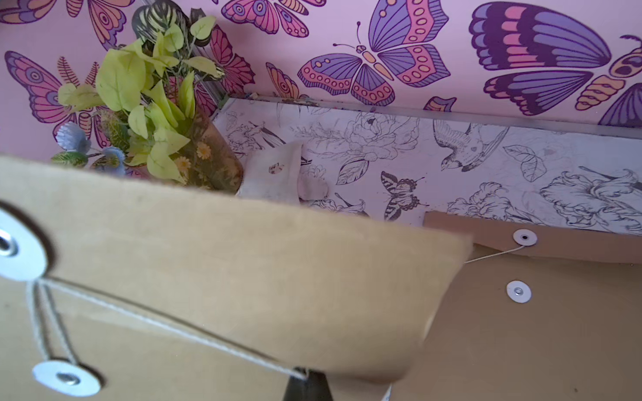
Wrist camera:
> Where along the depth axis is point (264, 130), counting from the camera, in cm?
It's about 66.3 cm away.
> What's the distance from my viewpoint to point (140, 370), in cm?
9.5 cm or so.
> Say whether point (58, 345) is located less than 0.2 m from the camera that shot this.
yes
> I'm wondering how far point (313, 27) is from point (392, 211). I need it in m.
I get 0.340 m.
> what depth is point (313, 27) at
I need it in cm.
Point (313, 27) sits about 54.2 cm away.
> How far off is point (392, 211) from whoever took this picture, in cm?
Point (392, 211) sits about 46.1 cm away.
